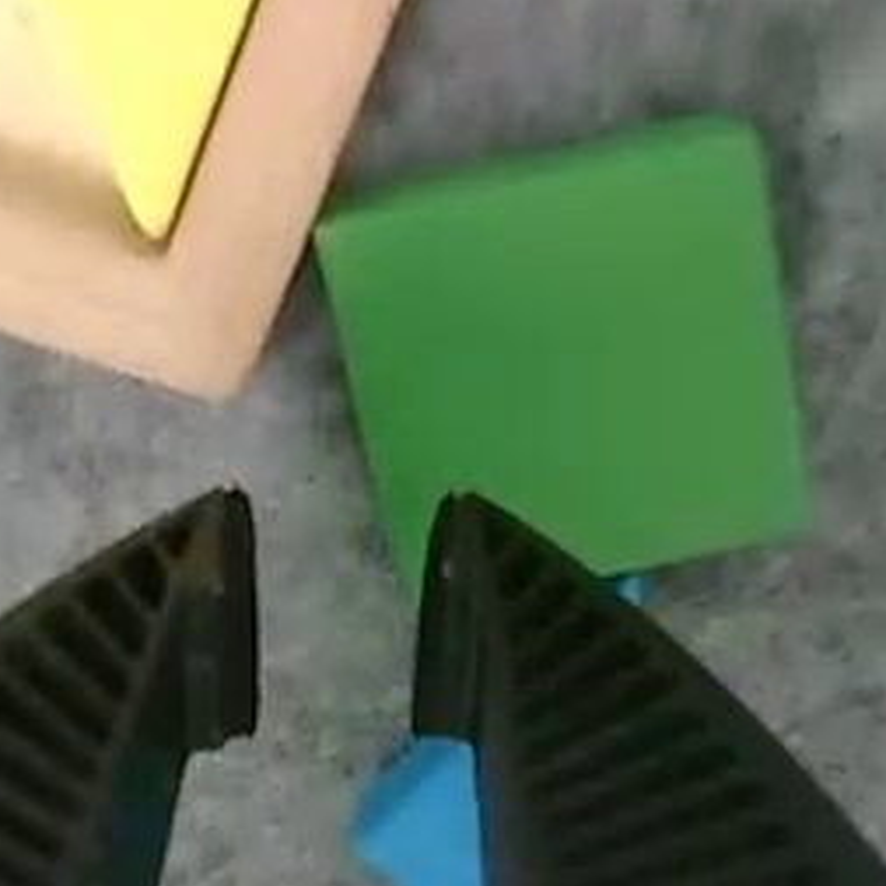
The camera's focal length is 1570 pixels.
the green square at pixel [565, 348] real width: 36 mm
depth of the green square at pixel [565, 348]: 127 mm
